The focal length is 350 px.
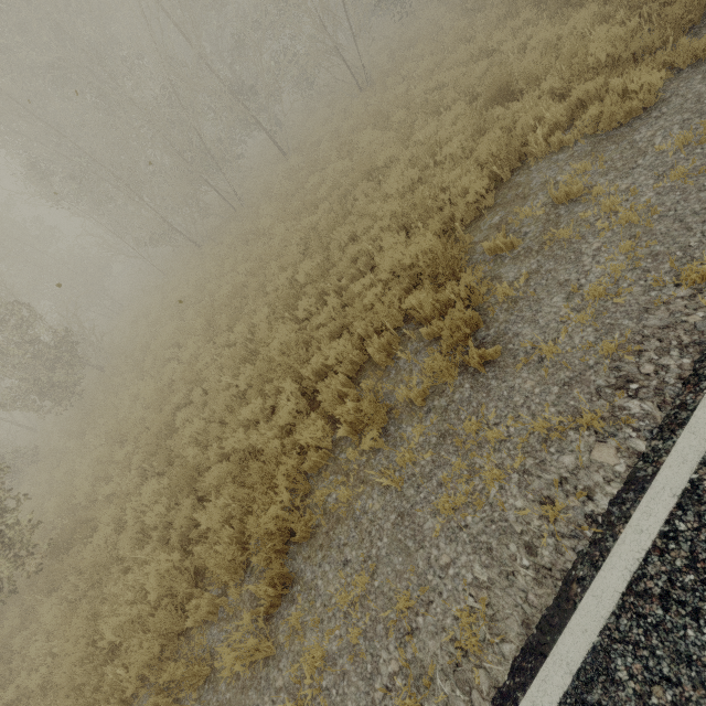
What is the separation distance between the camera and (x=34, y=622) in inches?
299

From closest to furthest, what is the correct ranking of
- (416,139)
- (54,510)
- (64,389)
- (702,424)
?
1. (702,424)
2. (416,139)
3. (54,510)
4. (64,389)

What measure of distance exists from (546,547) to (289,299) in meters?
6.73

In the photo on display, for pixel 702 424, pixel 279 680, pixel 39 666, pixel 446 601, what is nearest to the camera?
pixel 702 424

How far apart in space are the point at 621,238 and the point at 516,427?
2.58 m

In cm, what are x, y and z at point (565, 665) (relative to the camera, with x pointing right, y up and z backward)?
(145, -213, -241)

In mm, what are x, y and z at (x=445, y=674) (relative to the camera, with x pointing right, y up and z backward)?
(756, -2639, -2896)

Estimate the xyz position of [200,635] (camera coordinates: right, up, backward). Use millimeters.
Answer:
(-2015, -3732, -4656)

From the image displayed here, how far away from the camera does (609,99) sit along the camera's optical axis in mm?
4988

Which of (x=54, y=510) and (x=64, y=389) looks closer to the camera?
(x=54, y=510)

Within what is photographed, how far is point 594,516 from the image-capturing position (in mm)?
2848

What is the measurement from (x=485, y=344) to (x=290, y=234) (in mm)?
8147

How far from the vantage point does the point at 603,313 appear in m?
3.74

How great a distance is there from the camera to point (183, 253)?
22.3 m

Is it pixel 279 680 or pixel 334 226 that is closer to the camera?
pixel 279 680

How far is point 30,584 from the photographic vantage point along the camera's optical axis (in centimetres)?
857

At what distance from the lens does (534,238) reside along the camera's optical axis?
499 centimetres

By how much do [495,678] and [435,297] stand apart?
13.1 ft

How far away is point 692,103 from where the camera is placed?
4.61 m

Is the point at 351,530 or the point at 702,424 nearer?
the point at 702,424

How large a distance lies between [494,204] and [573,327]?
126 inches

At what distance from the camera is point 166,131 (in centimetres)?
1484

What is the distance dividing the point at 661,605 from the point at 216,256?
16.4 m
